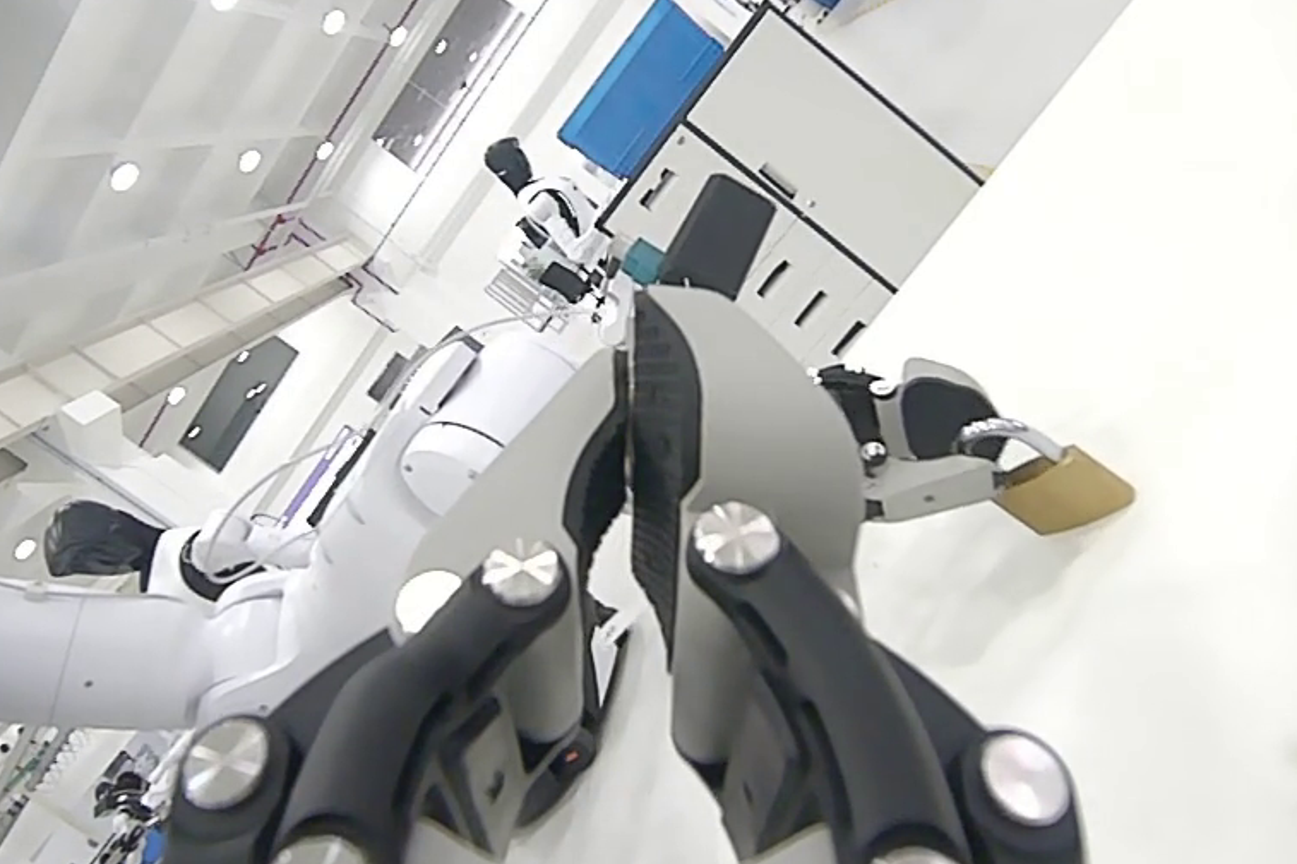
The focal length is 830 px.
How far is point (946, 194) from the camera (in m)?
1.618
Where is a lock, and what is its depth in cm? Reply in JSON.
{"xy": [1063, 491], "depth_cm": 30.2}
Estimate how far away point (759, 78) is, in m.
1.587
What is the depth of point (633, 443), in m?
0.121
